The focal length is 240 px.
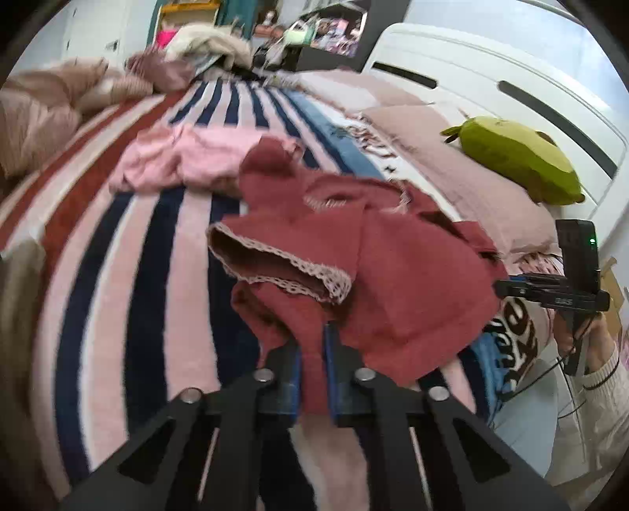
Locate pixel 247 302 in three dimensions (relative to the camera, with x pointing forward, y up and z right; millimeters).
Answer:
(145, -22, -41)

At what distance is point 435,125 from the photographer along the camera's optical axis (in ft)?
1.82

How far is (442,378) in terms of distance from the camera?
16.8 cm

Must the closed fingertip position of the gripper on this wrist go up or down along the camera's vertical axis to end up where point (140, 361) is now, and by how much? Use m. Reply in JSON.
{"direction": "down", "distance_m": 0.028}

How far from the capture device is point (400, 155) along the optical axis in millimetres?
529

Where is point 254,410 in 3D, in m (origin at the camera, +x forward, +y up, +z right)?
(0.062, -0.043, -0.018)

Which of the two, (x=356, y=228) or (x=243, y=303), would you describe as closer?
(x=243, y=303)

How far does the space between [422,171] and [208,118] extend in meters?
0.52

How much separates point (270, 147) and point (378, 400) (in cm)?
23.1

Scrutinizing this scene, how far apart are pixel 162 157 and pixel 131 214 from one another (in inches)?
3.46

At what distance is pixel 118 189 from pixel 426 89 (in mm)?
1174

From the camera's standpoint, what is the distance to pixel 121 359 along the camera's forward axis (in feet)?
0.38

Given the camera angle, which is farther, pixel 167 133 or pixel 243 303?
pixel 167 133

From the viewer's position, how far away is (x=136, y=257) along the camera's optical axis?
172mm

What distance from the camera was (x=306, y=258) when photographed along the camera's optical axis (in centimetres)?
14.2

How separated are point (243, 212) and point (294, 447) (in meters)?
0.22

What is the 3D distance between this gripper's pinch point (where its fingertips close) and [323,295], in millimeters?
20

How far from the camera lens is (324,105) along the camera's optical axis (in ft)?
2.52

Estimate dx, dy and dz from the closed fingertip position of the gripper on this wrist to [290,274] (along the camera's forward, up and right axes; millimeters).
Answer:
(8, 30, -13)

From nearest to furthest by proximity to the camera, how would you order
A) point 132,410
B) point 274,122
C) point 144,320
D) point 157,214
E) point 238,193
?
point 132,410 → point 144,320 → point 157,214 → point 238,193 → point 274,122

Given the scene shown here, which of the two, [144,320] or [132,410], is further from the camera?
[144,320]

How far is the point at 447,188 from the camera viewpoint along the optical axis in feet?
1.36

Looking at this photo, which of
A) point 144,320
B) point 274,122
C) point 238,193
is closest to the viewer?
point 144,320

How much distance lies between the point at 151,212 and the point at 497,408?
408mm

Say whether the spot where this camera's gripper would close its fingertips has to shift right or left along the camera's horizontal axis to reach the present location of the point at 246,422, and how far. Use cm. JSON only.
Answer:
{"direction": "left", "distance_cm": 1.9}

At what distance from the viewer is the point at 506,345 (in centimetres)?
21.0

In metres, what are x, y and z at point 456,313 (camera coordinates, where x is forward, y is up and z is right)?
(0.165, -0.037, 0.114)
